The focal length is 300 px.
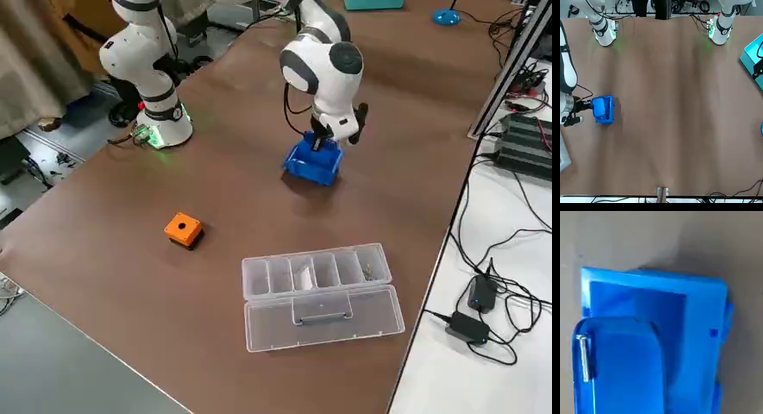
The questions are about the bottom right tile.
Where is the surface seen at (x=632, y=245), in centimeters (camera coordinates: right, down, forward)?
(-2.8, -6.5, 30.1)

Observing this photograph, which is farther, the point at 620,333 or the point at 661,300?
the point at 661,300

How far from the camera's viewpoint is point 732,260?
272mm

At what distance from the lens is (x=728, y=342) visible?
0.294m

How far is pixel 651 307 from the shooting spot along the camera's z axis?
270mm

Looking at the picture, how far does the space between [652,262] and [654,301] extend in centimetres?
5.0

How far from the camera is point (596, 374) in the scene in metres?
0.170

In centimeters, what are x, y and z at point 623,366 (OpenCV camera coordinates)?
(-2.0, 2.9, 16.7)

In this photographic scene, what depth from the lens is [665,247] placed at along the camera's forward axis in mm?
290

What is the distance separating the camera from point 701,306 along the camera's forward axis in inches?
8.46

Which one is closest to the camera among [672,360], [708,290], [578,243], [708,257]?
[708,290]

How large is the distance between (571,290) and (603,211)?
0.093 meters

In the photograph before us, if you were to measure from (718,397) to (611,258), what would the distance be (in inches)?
6.80

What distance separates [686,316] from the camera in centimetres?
22.1

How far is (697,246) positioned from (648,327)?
140 millimetres

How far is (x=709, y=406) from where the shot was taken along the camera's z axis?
23.5 cm

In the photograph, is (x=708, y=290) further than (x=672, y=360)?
No

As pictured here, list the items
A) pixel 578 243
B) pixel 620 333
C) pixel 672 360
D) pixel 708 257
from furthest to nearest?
pixel 578 243, pixel 708 257, pixel 672 360, pixel 620 333

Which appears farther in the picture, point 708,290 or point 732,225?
point 732,225

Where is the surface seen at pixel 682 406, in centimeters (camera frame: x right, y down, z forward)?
(1.8, 7.7, 24.3)

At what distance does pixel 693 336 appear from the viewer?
22.3cm

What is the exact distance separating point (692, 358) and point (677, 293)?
5.1 centimetres

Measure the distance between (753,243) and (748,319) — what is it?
7.1 cm
